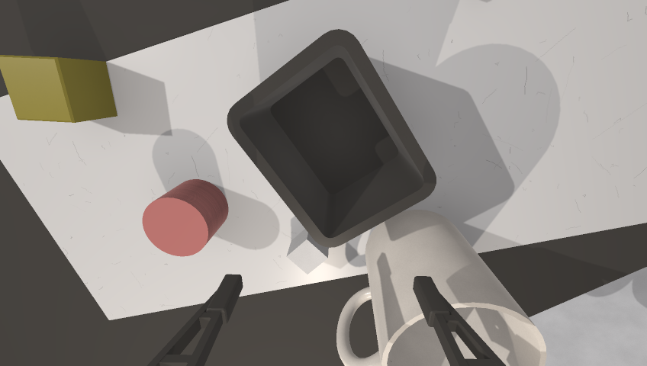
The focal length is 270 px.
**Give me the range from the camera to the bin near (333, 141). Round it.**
22 cm

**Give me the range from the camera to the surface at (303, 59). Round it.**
13 cm

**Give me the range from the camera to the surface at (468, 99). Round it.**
20 cm

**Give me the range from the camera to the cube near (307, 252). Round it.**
23 cm

